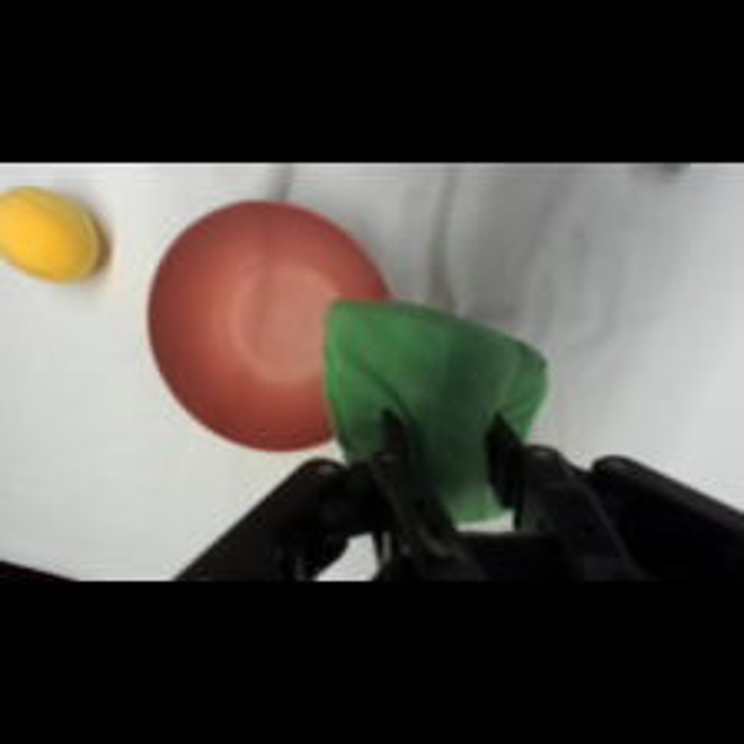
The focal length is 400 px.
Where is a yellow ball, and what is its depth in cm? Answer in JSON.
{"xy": [48, 234], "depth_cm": 28.5}
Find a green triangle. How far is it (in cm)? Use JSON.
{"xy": [436, 403], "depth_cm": 14.6}
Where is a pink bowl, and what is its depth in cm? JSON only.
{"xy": [250, 323], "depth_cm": 33.5}
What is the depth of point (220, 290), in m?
0.32
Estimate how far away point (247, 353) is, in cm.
34.1
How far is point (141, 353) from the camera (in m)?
0.36
